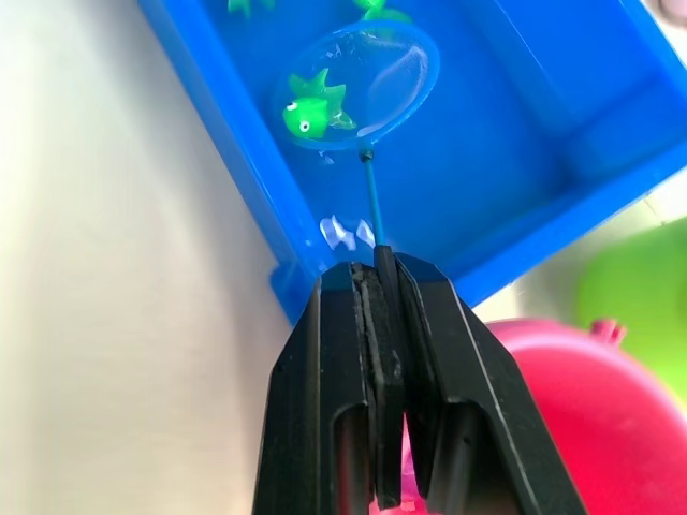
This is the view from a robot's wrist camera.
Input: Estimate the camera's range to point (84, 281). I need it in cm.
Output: ~16.2 centimetres
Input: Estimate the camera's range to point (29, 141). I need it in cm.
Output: ~17.0 centimetres
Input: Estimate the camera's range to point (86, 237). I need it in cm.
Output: ~16.6 centimetres
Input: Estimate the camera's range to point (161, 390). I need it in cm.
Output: ~16.3 centimetres
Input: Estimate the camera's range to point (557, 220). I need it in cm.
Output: ~15.7 centimetres
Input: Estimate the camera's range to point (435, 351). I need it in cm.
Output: ~6.1 centimetres
